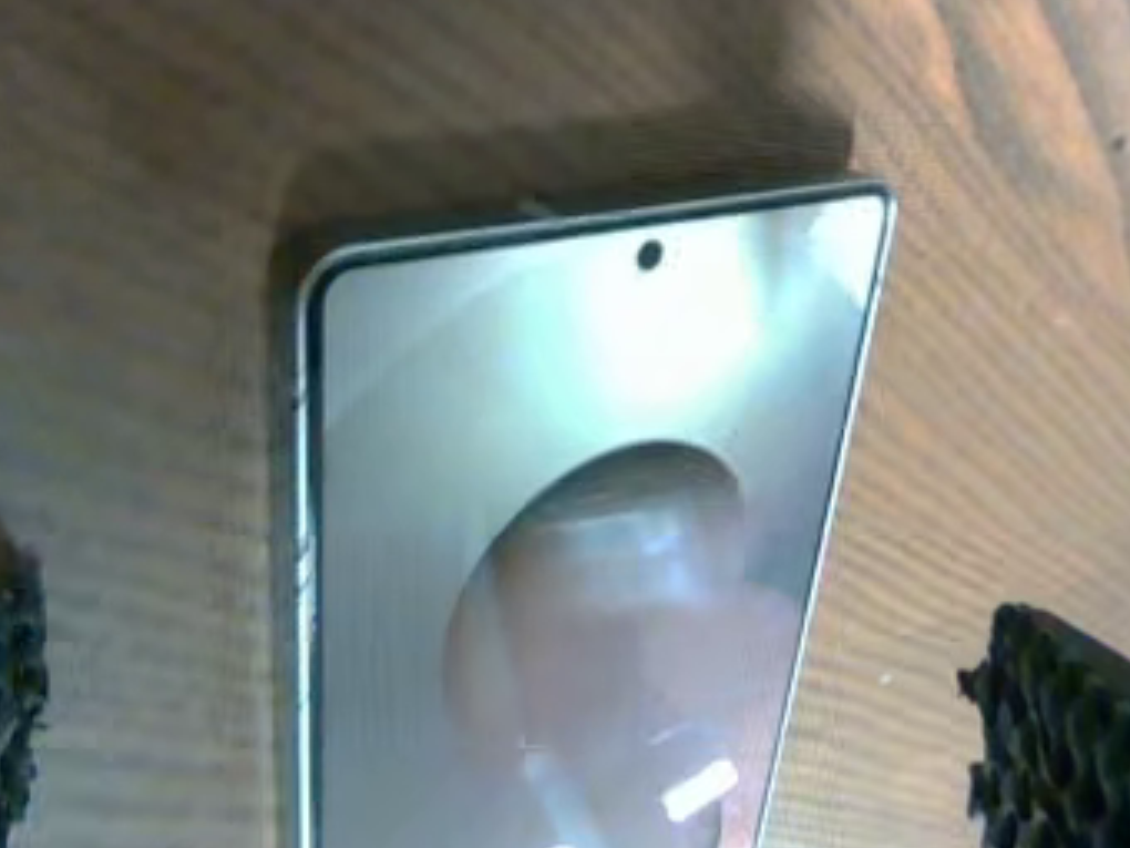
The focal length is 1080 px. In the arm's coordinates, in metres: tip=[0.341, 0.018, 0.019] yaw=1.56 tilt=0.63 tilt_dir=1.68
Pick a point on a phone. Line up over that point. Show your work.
Phone: at (576, 553)
Going straight down, the gripper lands at: (400, 544)
Gap right in the image: about 0.023 m
Gap up in the image: about -0.010 m
Image right, in the arm's axes = (cos(yaw), sin(yaw)) = (cos(1.56), sin(1.56)) = (0.011, 1.000)
Image up, in the arm's axes = (-sin(yaw), cos(yaw)) = (-1.000, 0.011)
Move = gap right * image right + gap up * image up = 0.023 * (0.011, 1.000) + (-0.010) * (-1.000, 0.011) = (0.010, 0.023) m
New position = tip + move = (0.341, 0.018) + (0.010, 0.023) = (0.351, 0.041) m
Length of the move = sqrt(0.010^2 + 0.023^2) = 0.025 m
Lined up before the move (within 0.02 m)? 0.025 >= 0.02, so no
